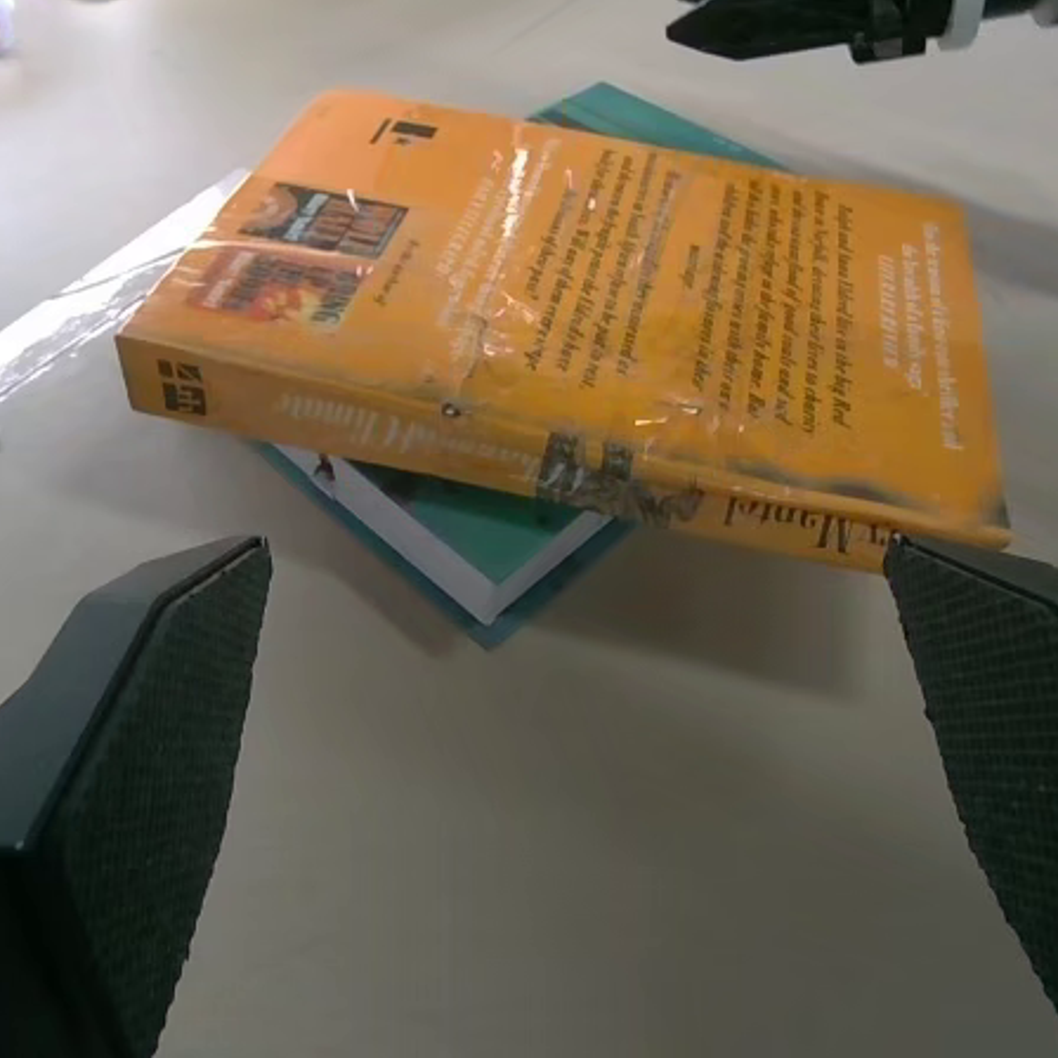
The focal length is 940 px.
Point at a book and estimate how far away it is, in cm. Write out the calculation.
Location: (558, 303)
Endpoints: (195, 243), (992, 402)
Apparent size = √((992 − 195)² + (402 − 243)²) = 813 px
Real size ≈ 23.1 cm
Depth = focal length × real size ÷ apparent size = 940 × 23.1 ÷ 813 = 26.7 cm
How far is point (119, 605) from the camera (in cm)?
7.6
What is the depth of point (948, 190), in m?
0.421
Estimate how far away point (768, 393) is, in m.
0.247
